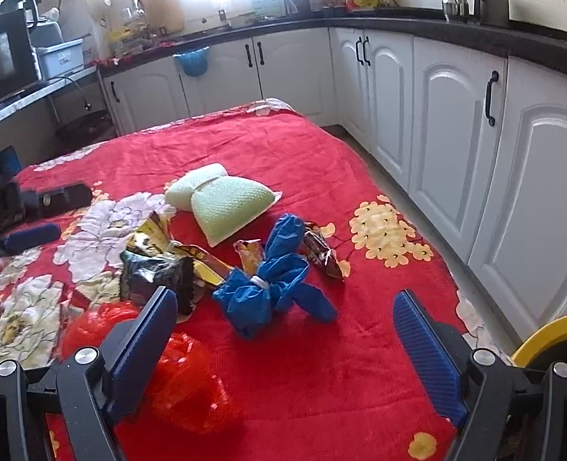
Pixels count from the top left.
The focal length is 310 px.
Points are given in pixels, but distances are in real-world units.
How far from point x=246, y=40 is point x=261, y=449?
Answer: 1.672 m
Does point x=261, y=449 or point x=246, y=40 sit farther from the camera?
Answer: Point x=246, y=40
distance from point x=370, y=89 to point x=127, y=80?
Answer: 1.252 m
Between point x=193, y=124 and point x=112, y=85, what's the distance?
Answer: 1.184 m
